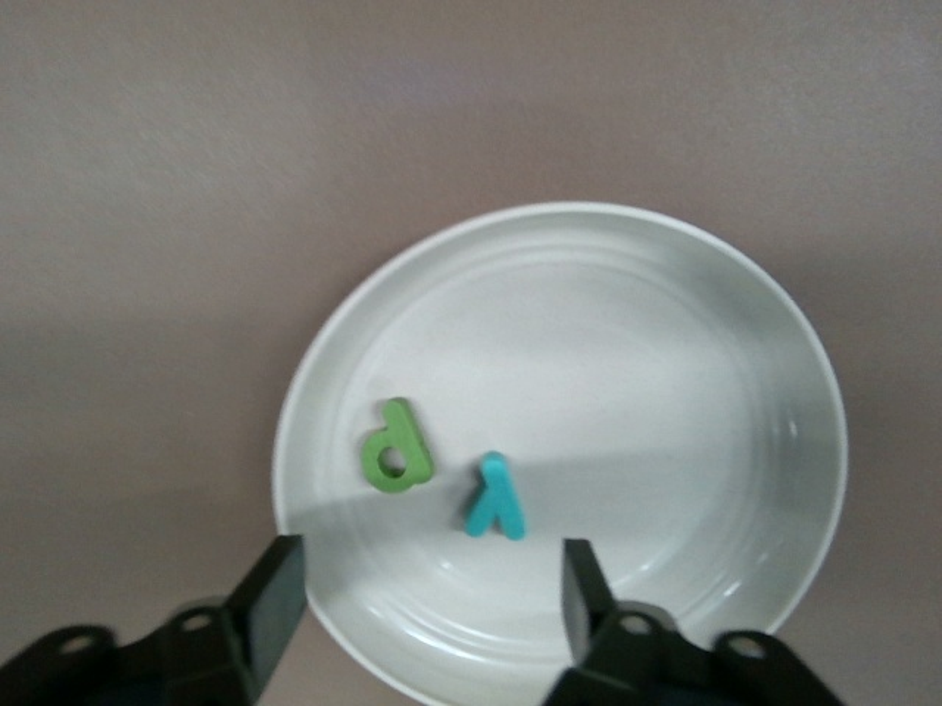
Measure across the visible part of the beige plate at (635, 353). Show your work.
Actual size ≈ 19.5 cm
Edges: (278, 530), (829, 363)
Size in the image = √((829 − 278)² + (530 − 363)²) = 576 px
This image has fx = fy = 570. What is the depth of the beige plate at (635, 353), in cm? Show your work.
Depth = focal length × actual size / size in the image = 570 × 19.5 / 576 = 19.3 cm
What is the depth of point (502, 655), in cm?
23.1
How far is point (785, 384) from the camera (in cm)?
19.9
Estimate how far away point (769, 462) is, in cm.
21.1
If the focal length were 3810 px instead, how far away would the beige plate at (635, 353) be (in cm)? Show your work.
Depth = focal length × actual size / size in the image = 3810 × 19.5 / 576 = 129.0 cm
